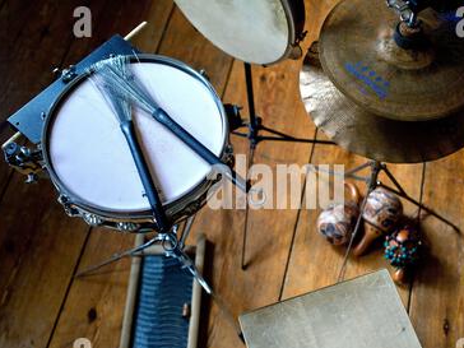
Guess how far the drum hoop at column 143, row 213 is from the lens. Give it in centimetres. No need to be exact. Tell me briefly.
The drum hoop at column 143, row 213 is at a depth of 152 centimetres.
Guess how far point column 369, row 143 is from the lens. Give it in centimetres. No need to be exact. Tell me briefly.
Point column 369, row 143 is at a depth of 156 centimetres.
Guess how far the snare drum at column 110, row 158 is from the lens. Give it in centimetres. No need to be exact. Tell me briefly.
The snare drum at column 110, row 158 is at a depth of 157 centimetres.
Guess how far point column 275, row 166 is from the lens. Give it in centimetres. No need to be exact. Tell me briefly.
Point column 275, row 166 is at a depth of 219 centimetres.
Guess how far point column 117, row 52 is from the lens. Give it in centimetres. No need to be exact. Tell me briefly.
Point column 117, row 52 is at a depth of 166 centimetres.
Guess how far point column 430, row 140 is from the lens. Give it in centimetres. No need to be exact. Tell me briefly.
Point column 430, row 140 is at a depth of 157 centimetres.
